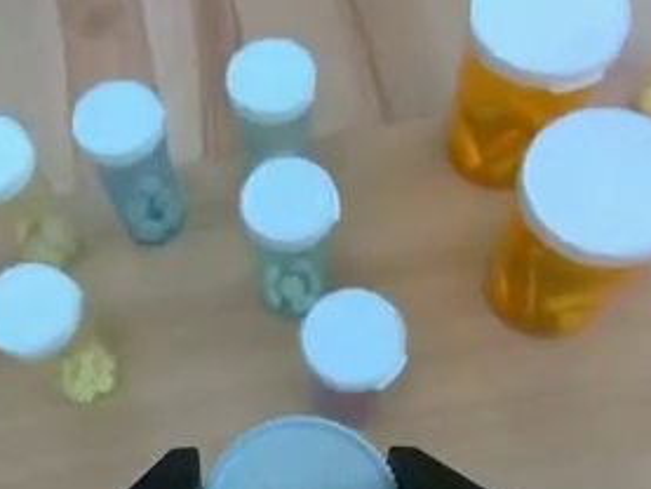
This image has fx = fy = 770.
1. How wide is the small bottle at pixel column 116, row 114, for grasping purposes? Roughly is fine. Write numbers in words.
two centimetres
